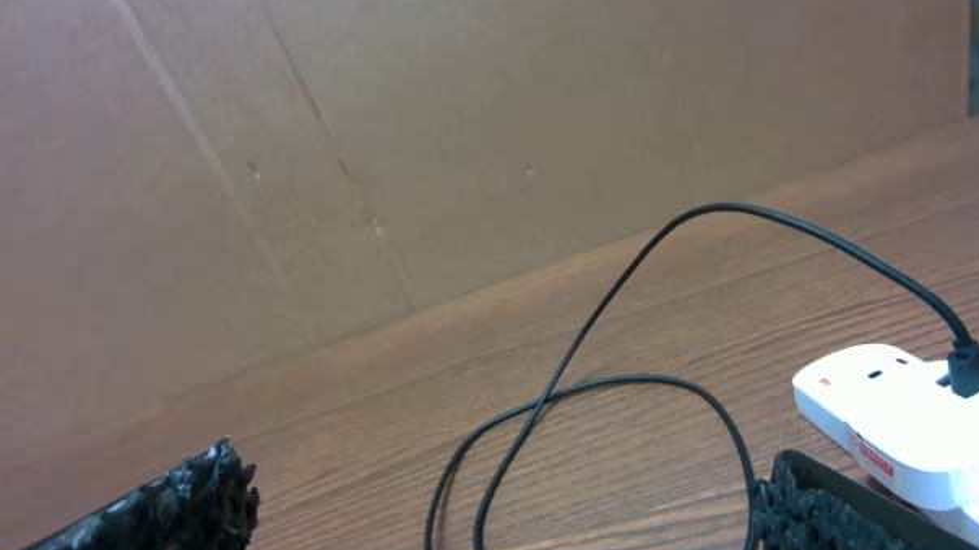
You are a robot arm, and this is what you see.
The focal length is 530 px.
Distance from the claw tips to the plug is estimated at 22 centimeters.
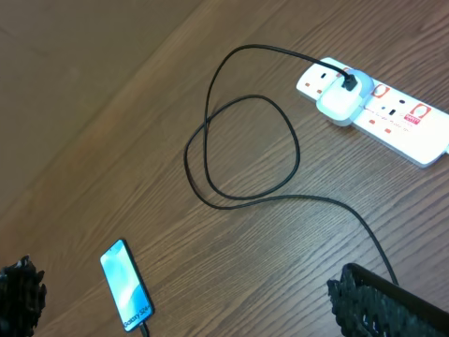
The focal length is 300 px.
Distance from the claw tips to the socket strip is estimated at 40 centimeters.
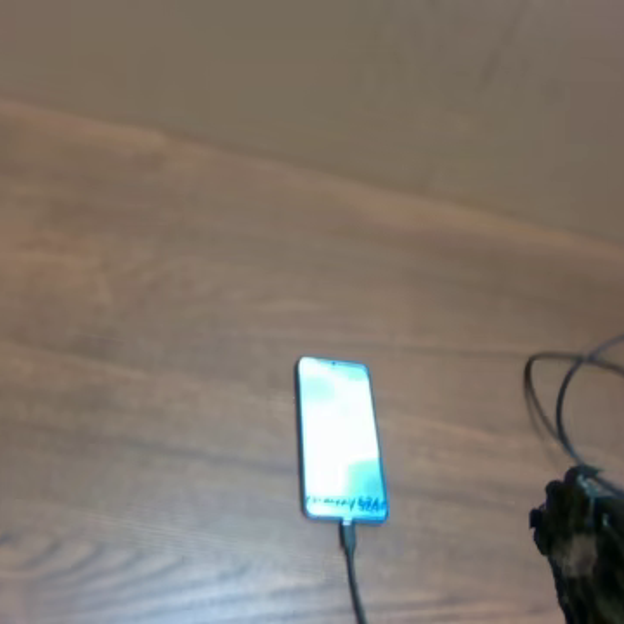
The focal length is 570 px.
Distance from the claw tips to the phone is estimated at 44 centimeters.
